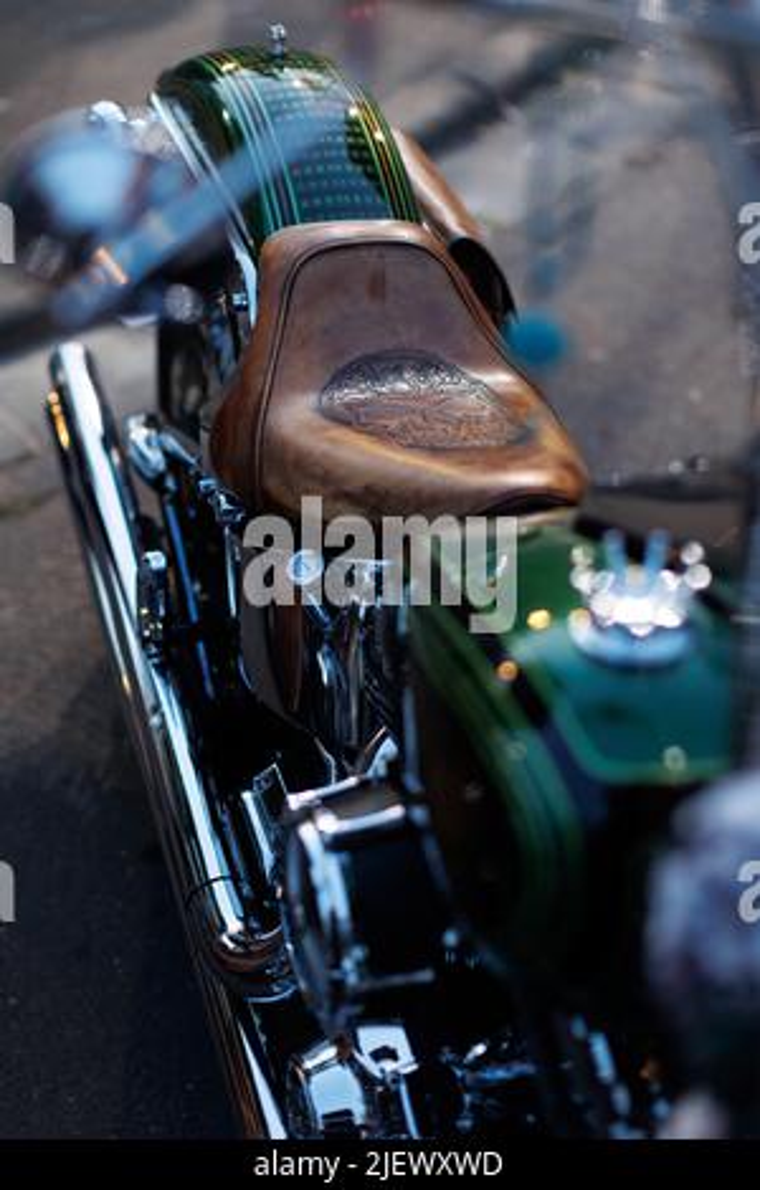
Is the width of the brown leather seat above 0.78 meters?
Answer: nope
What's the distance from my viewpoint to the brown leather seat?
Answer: 2.08 meters
